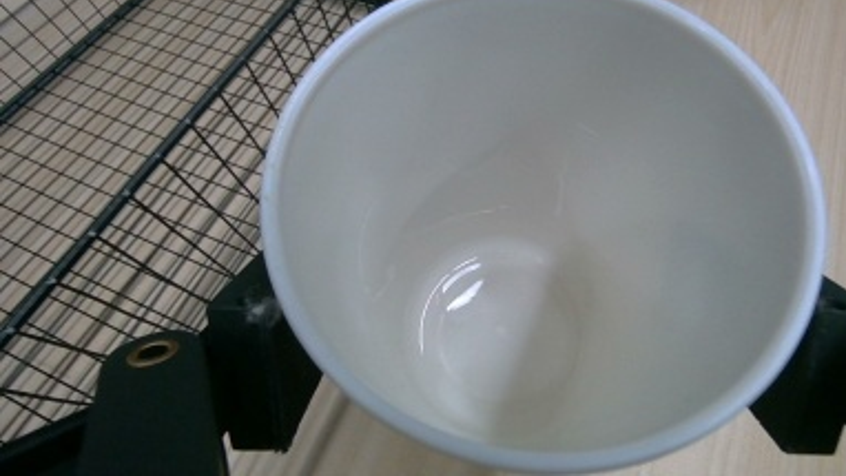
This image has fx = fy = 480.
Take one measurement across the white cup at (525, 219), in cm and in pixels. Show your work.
True span ≈ 6.3 cm
Opposite edges: (263, 201), (824, 241)
Span in pixels = √((824 - 263)² + (241 - 201)²) = 562 px
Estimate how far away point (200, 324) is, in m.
0.21
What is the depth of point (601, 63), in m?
0.07
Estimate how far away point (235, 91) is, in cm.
27.6
